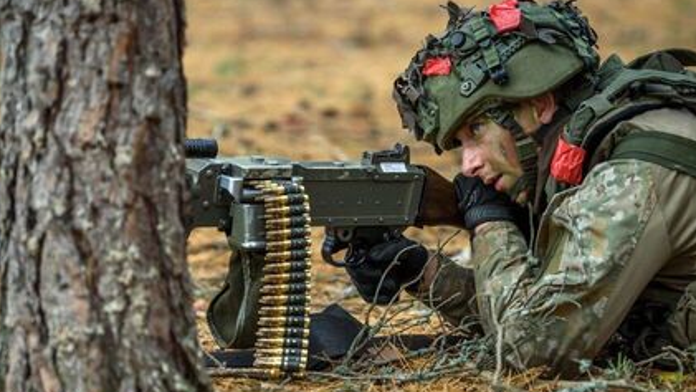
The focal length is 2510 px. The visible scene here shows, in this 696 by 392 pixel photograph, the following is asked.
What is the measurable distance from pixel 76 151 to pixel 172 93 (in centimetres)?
36

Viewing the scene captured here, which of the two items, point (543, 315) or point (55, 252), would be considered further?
point (543, 315)

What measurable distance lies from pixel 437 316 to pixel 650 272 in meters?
2.88

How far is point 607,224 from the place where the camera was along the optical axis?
8764mm

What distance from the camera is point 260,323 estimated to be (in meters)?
9.46

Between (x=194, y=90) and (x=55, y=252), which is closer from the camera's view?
(x=55, y=252)

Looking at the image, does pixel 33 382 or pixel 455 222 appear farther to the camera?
pixel 455 222

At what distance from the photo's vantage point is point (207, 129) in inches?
720

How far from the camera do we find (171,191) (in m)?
7.47

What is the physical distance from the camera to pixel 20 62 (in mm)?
7307

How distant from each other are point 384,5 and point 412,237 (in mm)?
15715

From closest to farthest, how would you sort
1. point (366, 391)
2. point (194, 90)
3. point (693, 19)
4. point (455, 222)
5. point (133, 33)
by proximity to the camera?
point (133, 33) < point (366, 391) < point (455, 222) < point (194, 90) < point (693, 19)

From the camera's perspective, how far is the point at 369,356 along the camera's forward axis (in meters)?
9.90

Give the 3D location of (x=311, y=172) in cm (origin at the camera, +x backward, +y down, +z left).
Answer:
(-960, -9, 14)

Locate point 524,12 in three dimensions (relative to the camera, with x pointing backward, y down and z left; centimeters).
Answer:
(-967, -71, -68)

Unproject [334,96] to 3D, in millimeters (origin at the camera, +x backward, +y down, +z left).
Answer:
(-22431, -887, 118)

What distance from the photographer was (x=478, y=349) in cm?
993

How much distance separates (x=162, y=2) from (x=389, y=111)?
1448 centimetres

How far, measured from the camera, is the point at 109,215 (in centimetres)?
729

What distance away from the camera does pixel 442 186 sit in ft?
33.6

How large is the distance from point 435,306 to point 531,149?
0.97 m

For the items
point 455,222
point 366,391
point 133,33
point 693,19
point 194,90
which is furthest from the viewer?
point 693,19

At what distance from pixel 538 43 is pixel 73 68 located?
282cm
